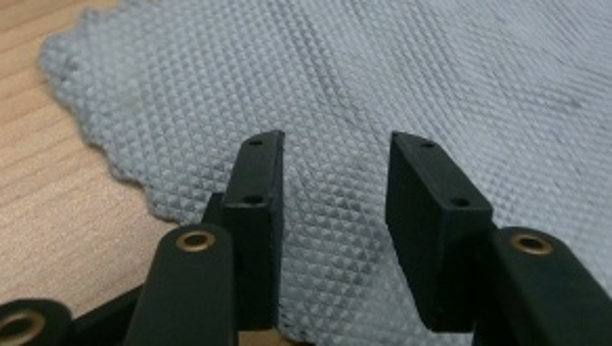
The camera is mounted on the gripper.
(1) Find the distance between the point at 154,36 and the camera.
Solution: approximately 4.9 in
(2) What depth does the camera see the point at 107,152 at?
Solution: approximately 4.4 in
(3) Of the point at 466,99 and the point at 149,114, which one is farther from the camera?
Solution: the point at 466,99
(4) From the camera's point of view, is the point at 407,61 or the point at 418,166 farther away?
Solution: the point at 407,61
